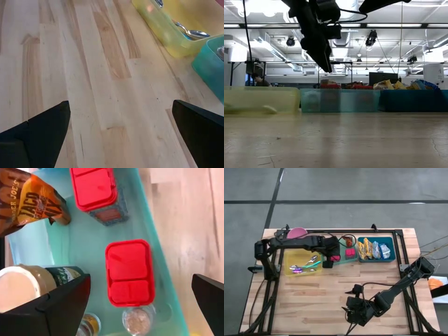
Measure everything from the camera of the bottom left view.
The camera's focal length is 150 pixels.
Tell me whether the white-lidded jar at pixel (12, 294) sits left of the fingers. -> yes
Can you confirm the brown taco seasoning bag at pixel (20, 198) lies to the right of the end effector? -> no
Where does the white-lidded jar at pixel (12, 294) lie vertically with respect to the gripper's line of approach, according to the wrist camera, in metres? -> 0.025 m down
up or down in the picture so the gripper points at the brown taco seasoning bag at pixel (20, 198) -> up
Approach-axis distance from fingertips to the white-lidded jar at pixel (12, 294), please. Give it in metres. -> 0.017 m
